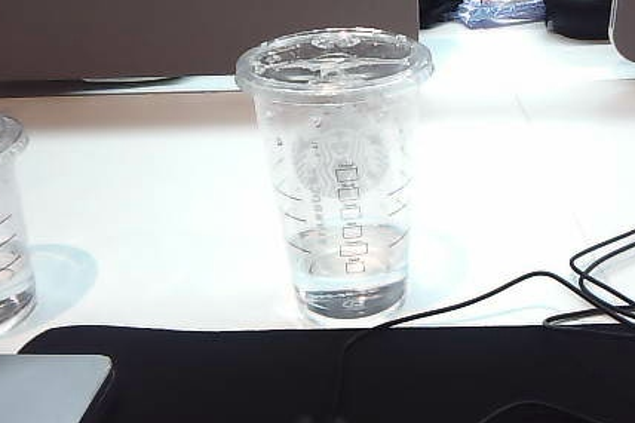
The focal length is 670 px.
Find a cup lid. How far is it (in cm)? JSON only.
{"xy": [331, 63], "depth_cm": 31.8}
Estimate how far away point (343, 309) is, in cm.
36.4
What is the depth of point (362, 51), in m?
0.329
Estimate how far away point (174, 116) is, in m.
0.671
